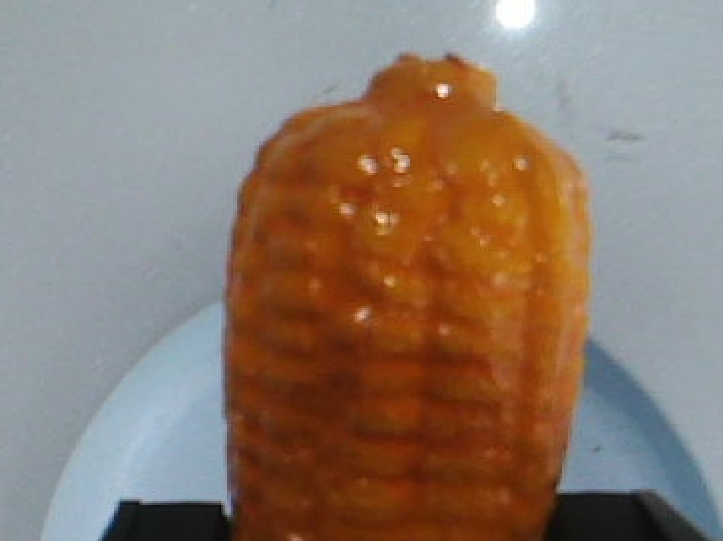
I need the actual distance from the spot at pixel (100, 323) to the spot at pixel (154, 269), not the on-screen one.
Approximately 0.023 m.
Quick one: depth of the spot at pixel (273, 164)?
Approximately 0.102 m.
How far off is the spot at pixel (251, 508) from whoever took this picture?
Approximately 0.102 m.
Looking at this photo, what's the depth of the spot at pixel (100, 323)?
Approximately 0.299 m.
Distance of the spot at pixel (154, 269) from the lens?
Approximately 0.301 m.
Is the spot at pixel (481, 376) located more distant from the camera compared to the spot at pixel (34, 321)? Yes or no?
No.
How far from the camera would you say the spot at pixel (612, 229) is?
Approximately 0.287 m.
